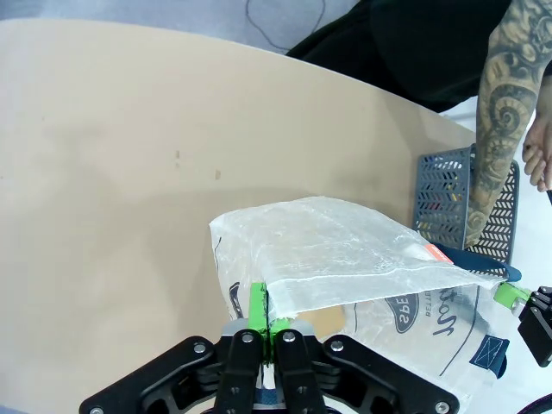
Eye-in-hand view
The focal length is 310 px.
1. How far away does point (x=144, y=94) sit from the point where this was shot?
The camera is 258 mm from point (x=144, y=94).
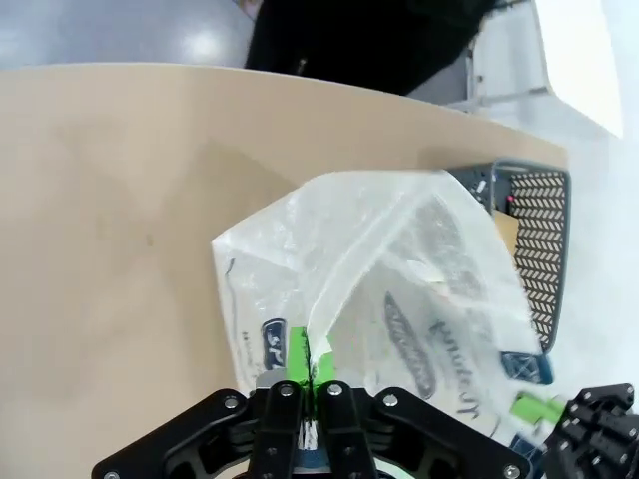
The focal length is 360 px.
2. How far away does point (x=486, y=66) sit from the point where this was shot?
The camera is 1526 mm from point (x=486, y=66).
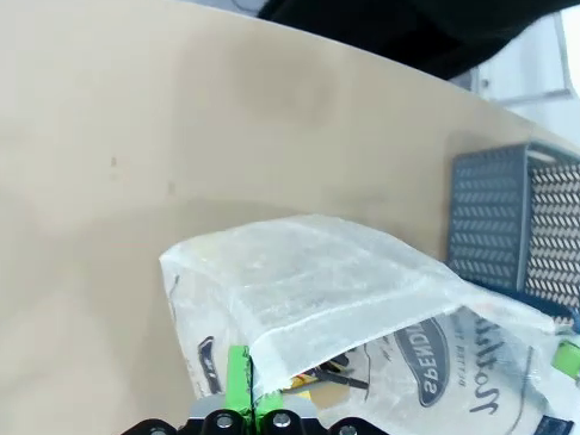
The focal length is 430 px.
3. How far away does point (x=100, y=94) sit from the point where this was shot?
The camera is 269 mm from point (x=100, y=94).
